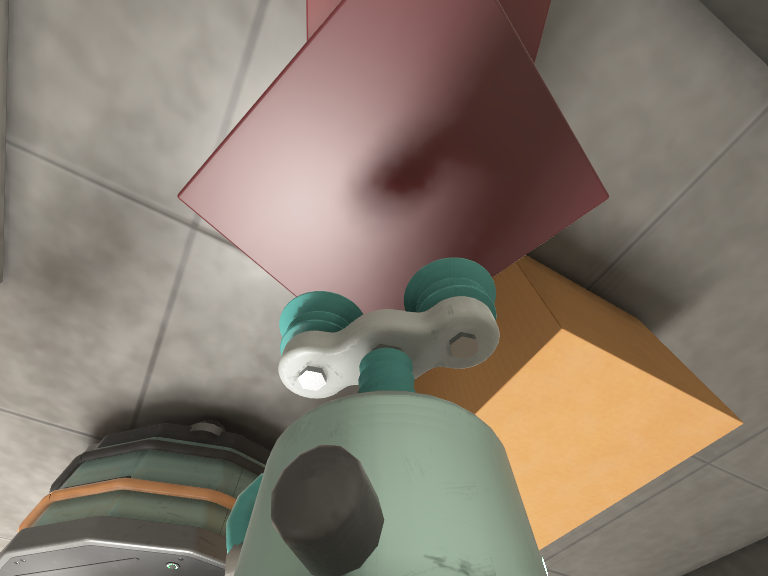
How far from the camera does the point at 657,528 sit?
1004mm

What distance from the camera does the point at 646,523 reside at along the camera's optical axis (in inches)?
38.99

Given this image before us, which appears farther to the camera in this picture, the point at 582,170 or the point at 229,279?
the point at 229,279

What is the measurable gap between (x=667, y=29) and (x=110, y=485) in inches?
40.04

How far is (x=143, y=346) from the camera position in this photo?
0.667 metres

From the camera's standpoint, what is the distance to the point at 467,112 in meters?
0.178

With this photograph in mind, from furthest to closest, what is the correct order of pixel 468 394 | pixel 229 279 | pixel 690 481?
pixel 690 481
pixel 229 279
pixel 468 394

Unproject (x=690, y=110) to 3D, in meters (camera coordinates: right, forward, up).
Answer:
(0.394, 0.466, 0.228)

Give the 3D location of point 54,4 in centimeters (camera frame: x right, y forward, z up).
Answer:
(-37.2, 41.0, 32.0)

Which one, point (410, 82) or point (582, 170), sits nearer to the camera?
point (410, 82)

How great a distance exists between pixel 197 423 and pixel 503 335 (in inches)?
24.79

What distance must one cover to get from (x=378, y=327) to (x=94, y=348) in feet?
2.564

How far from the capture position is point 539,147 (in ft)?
0.611

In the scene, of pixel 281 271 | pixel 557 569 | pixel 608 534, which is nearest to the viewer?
pixel 281 271

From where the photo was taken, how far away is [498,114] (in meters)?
0.178

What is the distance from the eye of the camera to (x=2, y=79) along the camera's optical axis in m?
0.441

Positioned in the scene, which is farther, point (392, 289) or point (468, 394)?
point (468, 394)

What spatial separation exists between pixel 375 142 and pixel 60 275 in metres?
0.663

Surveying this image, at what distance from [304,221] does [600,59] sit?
451 mm

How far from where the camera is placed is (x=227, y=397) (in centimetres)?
73.6

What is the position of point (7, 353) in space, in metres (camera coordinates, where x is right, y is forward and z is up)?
(-0.701, 0.676, -0.122)

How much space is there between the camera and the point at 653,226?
548mm

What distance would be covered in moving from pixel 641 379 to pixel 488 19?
41.3cm
